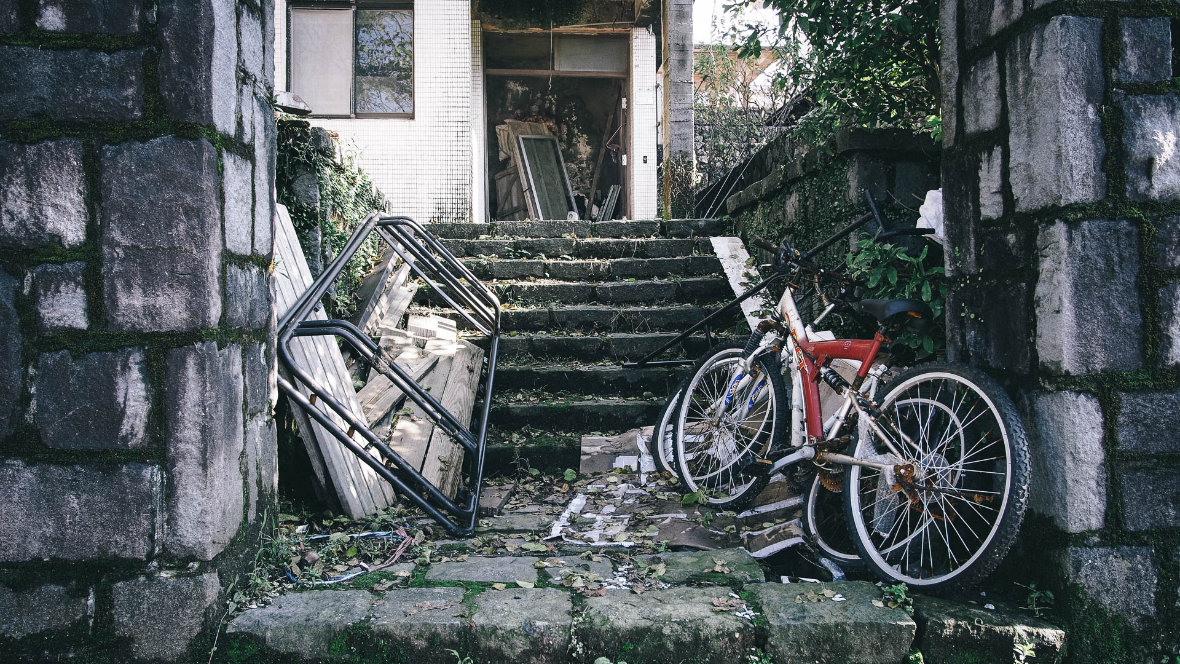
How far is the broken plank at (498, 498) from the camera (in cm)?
343.0
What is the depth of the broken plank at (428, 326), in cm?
452.7
